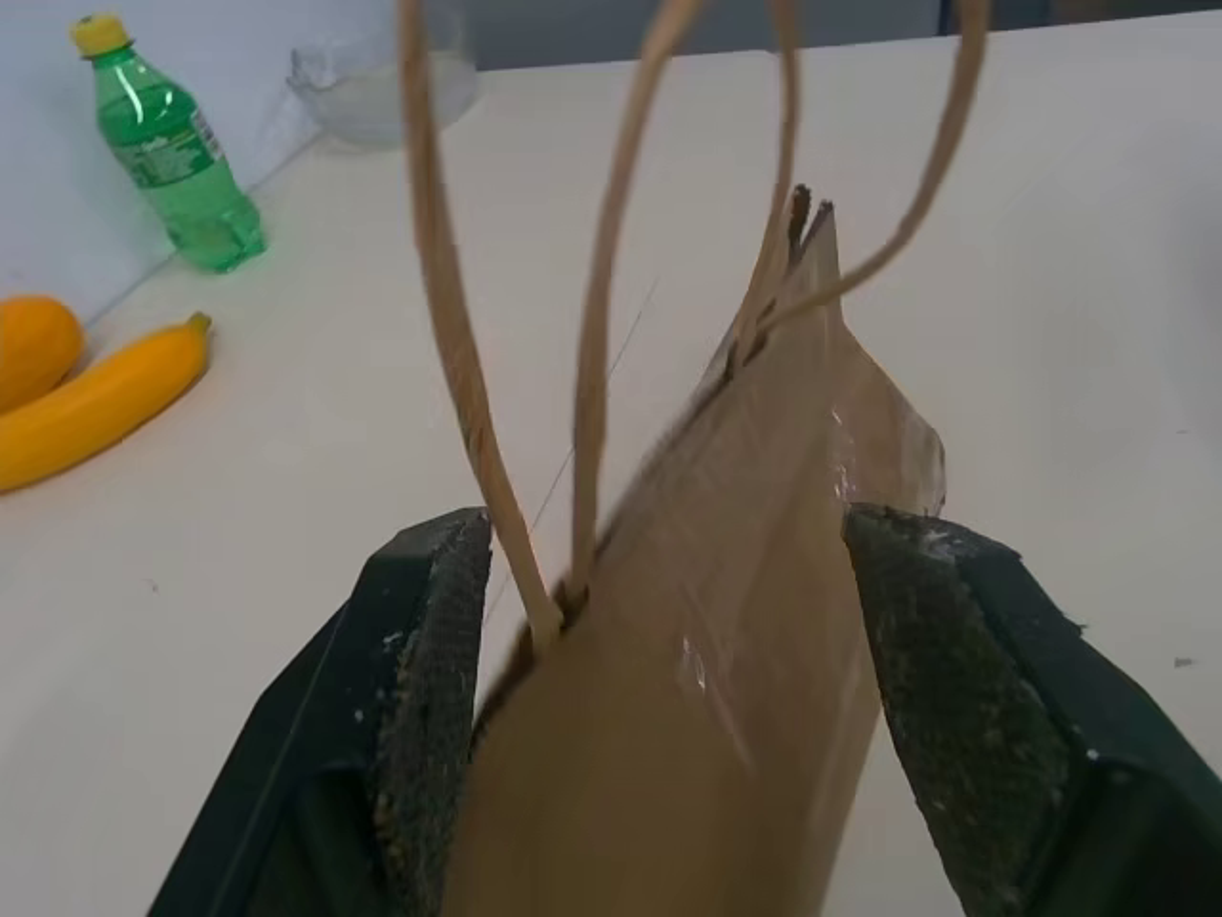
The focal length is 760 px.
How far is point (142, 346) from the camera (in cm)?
42.5
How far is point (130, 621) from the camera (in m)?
0.324
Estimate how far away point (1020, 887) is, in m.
0.064
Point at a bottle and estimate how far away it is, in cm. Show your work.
Pixel: (172, 161)
Edge pixels: (123, 167), (203, 114)
Apparent size = √((203 - 123)² + (167 - 114)²) = 96 px
True size ≈ 6.1 cm
Distance from the camera = focal length × true size / apparent size = 760 × 6.1 / 96 = 48.3 cm
